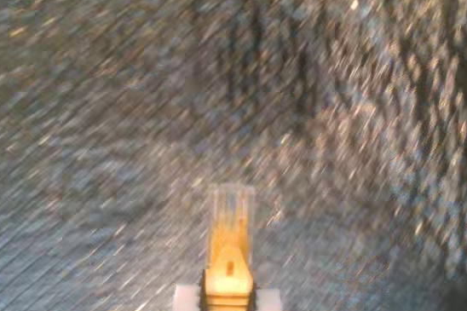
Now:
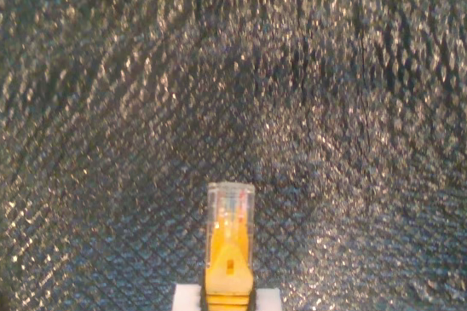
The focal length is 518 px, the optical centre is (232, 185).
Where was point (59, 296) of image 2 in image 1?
out of view
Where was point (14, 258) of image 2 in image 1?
out of view
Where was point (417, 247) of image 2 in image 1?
hidden
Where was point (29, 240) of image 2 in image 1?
out of view
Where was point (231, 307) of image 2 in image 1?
moved
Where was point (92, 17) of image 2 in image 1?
out of view
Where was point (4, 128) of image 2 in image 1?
out of view
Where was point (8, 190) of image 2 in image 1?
out of view
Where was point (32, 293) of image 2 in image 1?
out of view
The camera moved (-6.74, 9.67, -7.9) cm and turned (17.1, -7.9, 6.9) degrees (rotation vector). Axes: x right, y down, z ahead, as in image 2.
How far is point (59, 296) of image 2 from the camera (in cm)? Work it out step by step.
Same point in image 1: out of view, so can't triangulate
Estimated depth ~ 36.1 cm
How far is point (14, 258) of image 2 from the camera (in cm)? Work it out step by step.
Same point in image 1: out of view, so can't triangulate
Estimated depth ~ 36.2 cm
